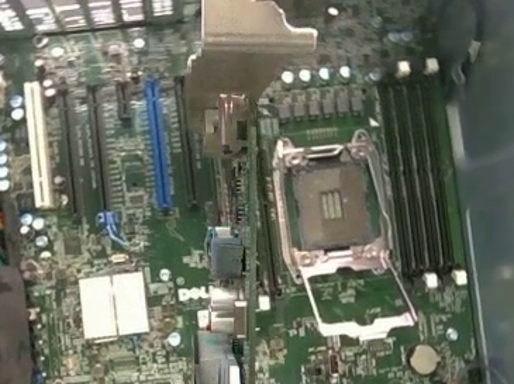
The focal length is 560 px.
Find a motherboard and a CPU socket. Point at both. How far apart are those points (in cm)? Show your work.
Motherboard: pixel (106, 170), depth ≈ 38.6 cm
CPU socket: pixel (334, 222), depth ≈ 38.6 cm
Gap in the image plane ≈ 16.3 cm
Depth gap = 38.6 - 38.6 = 0.0 cm
Distance = √(gap in the image plane² + depth gap²) = √(16.3² + 0.0²) = 16.3 cm
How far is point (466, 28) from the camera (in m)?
0.356
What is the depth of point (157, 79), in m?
0.389
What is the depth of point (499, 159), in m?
0.340
